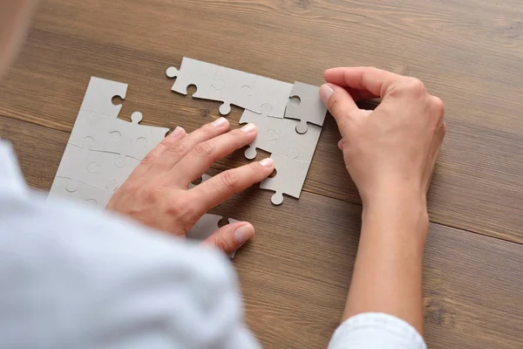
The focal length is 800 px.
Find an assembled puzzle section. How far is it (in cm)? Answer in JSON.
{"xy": [268, 112], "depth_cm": 69.6}
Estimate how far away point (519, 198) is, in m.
0.665
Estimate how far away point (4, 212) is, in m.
0.417
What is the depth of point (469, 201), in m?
0.668
